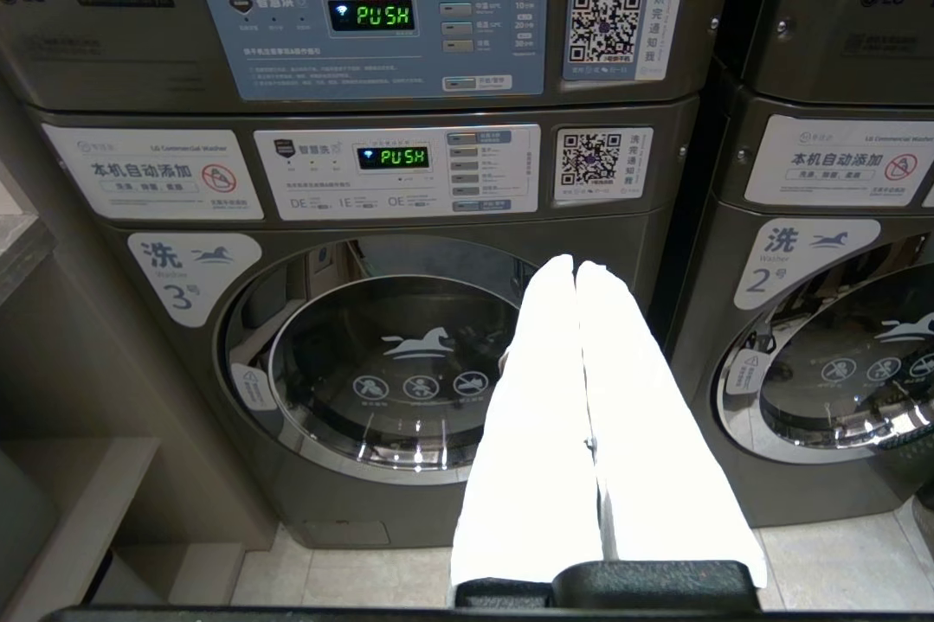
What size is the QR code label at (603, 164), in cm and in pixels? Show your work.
Actual span ~ 9.8 cm
Endpoints: (557, 164), (647, 164)
Span in pixels = 647 - 557 = 90 px
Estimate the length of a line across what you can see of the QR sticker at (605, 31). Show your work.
Actual span ~ 6.2 cm
Endpoints: (570, 31), (637, 31)
Span in pixels = 637 - 570 = 67 px
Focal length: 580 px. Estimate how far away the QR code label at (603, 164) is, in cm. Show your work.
Distance = focal length * actual span / span in pixels = 580 * 9.8 / 90 = 63.2 cm
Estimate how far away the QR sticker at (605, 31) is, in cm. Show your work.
Distance = focal length * actual span / span in pixels = 580 * 6.2 / 67 = 53.7 cm
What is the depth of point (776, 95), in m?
0.581
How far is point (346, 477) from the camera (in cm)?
100.6
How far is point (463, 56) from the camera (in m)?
0.510
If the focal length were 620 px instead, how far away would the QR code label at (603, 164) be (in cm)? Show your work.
Distance = focal length * actual span / span in pixels = 620 * 9.8 / 90 = 67.5 cm
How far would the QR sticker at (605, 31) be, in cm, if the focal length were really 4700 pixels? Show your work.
Distance = focal length * actual span / span in pixels = 4700 * 6.2 / 67 = 434.9 cm
